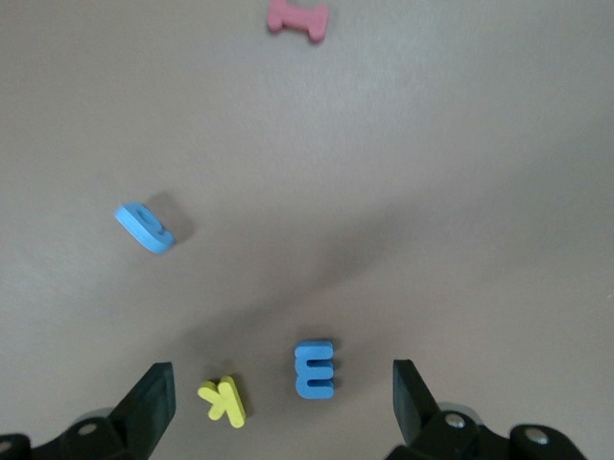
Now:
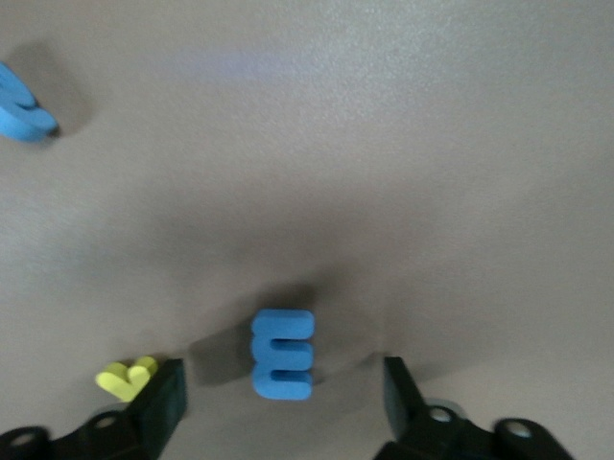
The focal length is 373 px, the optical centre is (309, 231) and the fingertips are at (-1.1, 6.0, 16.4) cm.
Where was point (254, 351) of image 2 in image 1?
[296, 368]
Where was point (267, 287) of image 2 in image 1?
[303, 327]
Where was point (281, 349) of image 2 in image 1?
[313, 366]
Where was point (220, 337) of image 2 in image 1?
[274, 361]
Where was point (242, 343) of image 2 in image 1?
[288, 363]
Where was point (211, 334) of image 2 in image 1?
[268, 359]
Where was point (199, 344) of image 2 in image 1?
[260, 366]
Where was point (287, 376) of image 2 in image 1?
[318, 383]
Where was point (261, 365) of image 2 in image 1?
[301, 377]
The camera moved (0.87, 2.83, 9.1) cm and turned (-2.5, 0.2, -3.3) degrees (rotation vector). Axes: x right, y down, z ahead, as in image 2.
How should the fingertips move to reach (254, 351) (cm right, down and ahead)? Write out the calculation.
In image 1: (296, 368)
Lens distortion: small
Without the rotation = (296, 368) rotated by (2.5, -0.2, 3.3) degrees = (288, 349)
Parallax in x = 288 - 254 = 34 px
Pixels from centre = 288 - 309 = -21 px
Depth = (focal length * move right - pixels from centre * move ahead) / parallax = (373 * 0.87 - (-21) * 9.1) / 34 = (324.51 - (-191.1)) / 34 = 515.61 / 34 = 15.2 cm
Right of the camera = (x - centre x) * depth / focal length = (254 - 309) * 15.2 / 373 = -2.2 cm
Down from the camera = (y - centre y) * depth / focal length = (351 - 231) * 15.2 / 373 = 4.9 cm
Offset = (right, down, depth) - fingertips = (-2.2, 4.9, 15.2) - (-1.1, 6.0, 16.4) = (-1.1, -1.1, -1.2) cm
Between the fingers? maybe
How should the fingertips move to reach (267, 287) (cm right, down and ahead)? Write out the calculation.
In image 1: (303, 327)
Lens distortion: small
Without the rotation = (303, 327) rotated by (2.5, -0.2, 3.3) degrees = (297, 309)
Parallax in x = 297 - 267 = 30 px
Pixels from centre = 297 - 309 = -12 px
Depth = (focal length * move right - pixels from centre * move ahead) / parallax = (373 * 0.87 - (-12) * 9.1) / 30 = (324.51 - (-109.2)) / 30 = 433.71 / 30 = 14.5 cm
Right of the camera = (x - centre x) * depth / focal length = (267 - 309) * 14.5 / 373 = -1.6 cm
Down from the camera = (y - centre y) * depth / focal length = (287 - 231) * 14.5 / 373 = 2.2 cm
Offset = (right, down, depth) - fingertips = (-1.6, 2.2, 14.5) - (-1.1, 6.0, 16.4) = (-0.5, -3.8, -1.9) cm
Between the fingers? no
